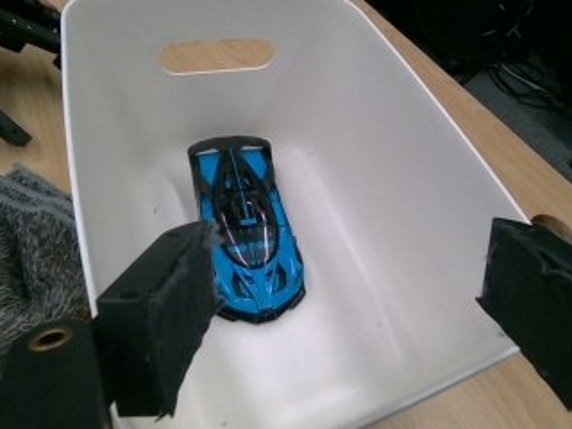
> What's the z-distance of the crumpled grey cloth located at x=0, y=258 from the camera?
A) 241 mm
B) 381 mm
A
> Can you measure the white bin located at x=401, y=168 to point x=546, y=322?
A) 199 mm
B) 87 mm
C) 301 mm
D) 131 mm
A
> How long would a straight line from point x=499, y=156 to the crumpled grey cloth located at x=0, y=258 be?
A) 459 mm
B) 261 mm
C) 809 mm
A
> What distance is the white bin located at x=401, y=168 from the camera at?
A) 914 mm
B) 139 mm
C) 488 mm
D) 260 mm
D
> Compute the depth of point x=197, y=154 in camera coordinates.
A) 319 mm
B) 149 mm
A
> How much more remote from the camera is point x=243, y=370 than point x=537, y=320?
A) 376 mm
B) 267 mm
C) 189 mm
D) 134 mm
C
